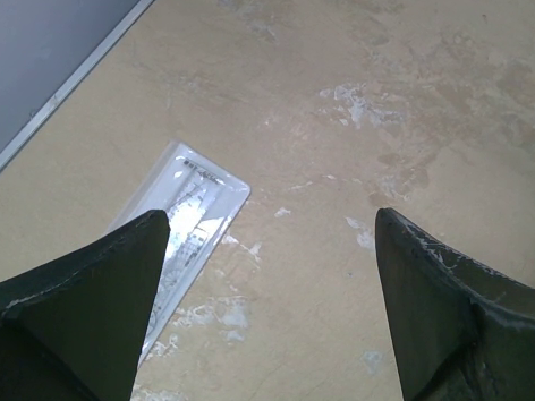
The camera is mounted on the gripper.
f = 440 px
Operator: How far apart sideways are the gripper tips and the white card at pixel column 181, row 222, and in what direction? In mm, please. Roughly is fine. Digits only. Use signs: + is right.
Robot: -83
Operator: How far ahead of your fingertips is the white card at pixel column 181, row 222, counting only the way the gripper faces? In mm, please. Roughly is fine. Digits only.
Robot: 115
